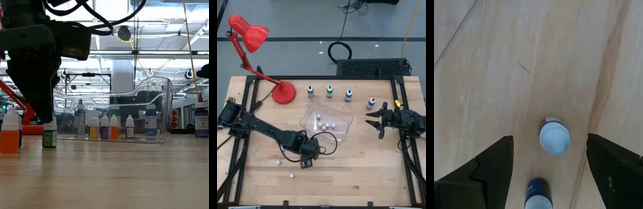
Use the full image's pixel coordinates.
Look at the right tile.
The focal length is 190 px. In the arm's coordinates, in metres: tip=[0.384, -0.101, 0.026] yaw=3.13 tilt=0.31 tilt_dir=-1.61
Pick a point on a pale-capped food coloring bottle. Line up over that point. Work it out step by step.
Pale-capped food coloring bottle: pixel (553, 137)
Where the gripper would land: (548, 138)
Gap right in the picture ≈ 0.002 m
Gap up in the picture ≈ 0.002 m
Picture right, in the arm's axes = (cos(yaw), sin(yaw)) = (cos(3.13), sin(3.13)) = (-1.000, 0.012)
Picture up, in the arm's axes = (-sin(yaw), cos(yaw)) = (-0.012, -1.000)
Move = gap right * picture right + gap up * picture up = 0.002 * (-1.000, 0.012) + 0.002 * (-0.012, -1.000) = (-0.002, -0.002) m
Target = tip + move = (0.384, -0.101) + (-0.002, -0.002) = (0.382, -0.103) m
Length of the move = sqrt((-0.002)^2 + (-0.002)^2) = 0.003 m
Lined up to begin with (within 0.02 m)? 0.003 < 0.02, so yes
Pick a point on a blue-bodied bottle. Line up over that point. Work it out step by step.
Blue-bodied bottle: pixel (537, 194)
Where the gripper would land: (548, 138)
Gap right in the picture ≈ -0.007 m
Gap up in the picture ≈ -0.037 m
Picture right, in the arm's axes = (cos(yaw), sin(yaw)) = (cos(3.13), sin(3.13)) = (-1.000, 0.012)
Picture up, in the arm's axes = (-sin(yaw), cos(yaw)) = (-0.012, -1.000)
Move = gap right * picture right + gap up * picture up = -0.007 * (-1.000, 0.012) + (-0.037) * (-0.012, -1.000) = (0.007, 0.037) m
Target = tip + move = (0.384, -0.101) + (0.007, 0.037) = (0.391, -0.064) m
Length of the move = sqrt(0.007^2 + 0.037^2) = 0.038 m
Lined up to begin with (within 0.02 m)? 0.038 >= 0.02, so no
